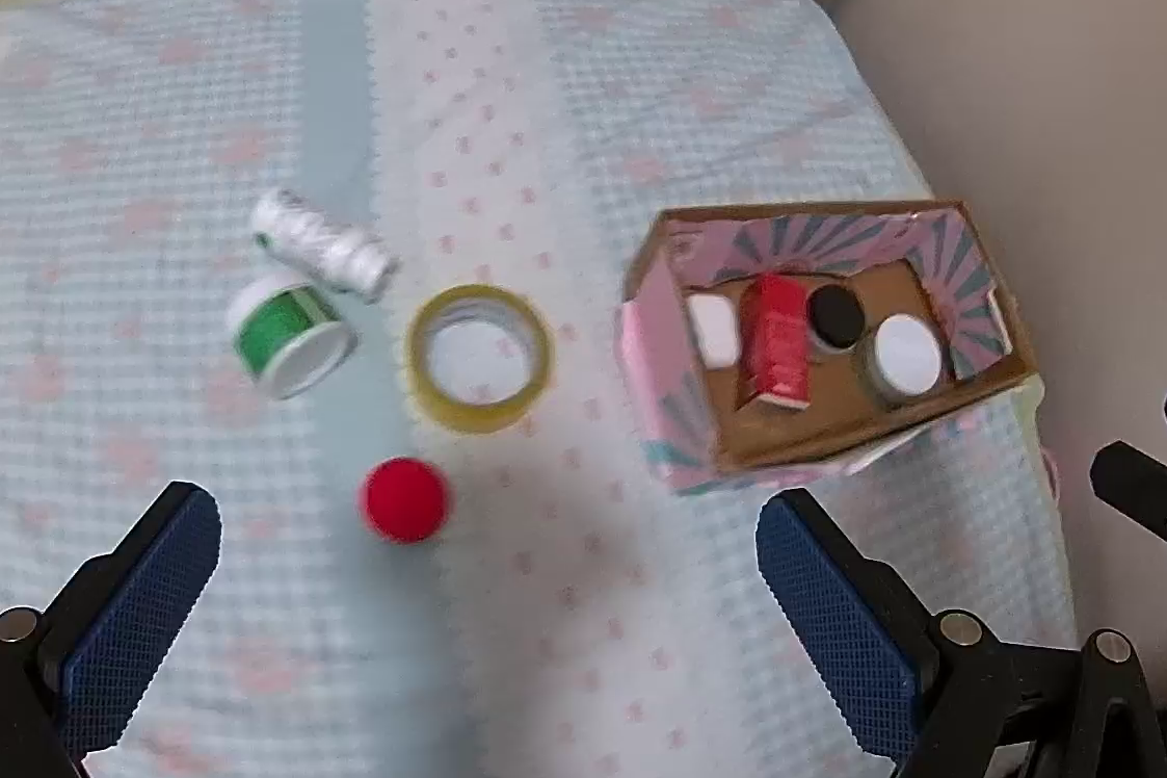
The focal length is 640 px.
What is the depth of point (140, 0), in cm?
57.7
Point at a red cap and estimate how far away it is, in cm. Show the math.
Pixel: (405, 497)
Opposite edges: (360, 501), (450, 501)
Apparent size = 450 − 360 = 90 px
Physical size ≈ 5.4 cm
Distance = focal length × physical size ÷ apparent size = 640 × 5.4 ÷ 90 = 38.4 cm
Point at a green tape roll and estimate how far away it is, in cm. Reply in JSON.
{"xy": [289, 339], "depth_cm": 38.4}
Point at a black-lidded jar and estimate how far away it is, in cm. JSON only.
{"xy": [837, 315], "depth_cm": 44.4}
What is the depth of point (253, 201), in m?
0.487
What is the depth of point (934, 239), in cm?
47.3
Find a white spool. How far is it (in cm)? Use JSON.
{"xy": [325, 242], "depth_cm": 43.8}
